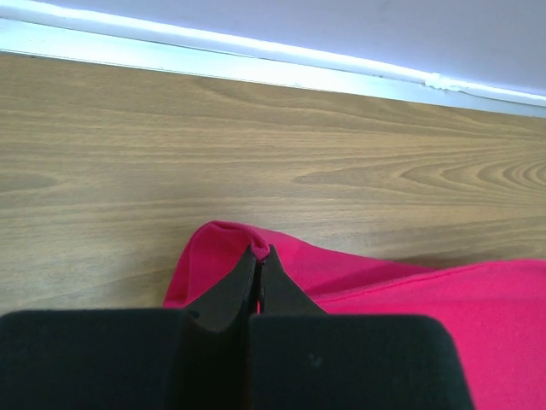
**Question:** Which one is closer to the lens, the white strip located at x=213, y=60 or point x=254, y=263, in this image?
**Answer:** Looks like point x=254, y=263.

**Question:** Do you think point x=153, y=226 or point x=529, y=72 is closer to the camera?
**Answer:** It looks like point x=153, y=226 is nearer.

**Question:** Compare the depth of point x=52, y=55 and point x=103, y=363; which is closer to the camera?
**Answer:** The closer one is point x=103, y=363.

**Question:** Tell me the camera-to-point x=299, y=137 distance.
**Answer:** 24.6 centimeters.

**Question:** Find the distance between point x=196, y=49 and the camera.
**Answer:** Maybe 22.5 centimeters.

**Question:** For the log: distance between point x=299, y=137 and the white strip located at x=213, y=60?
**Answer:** ~8.0 centimeters

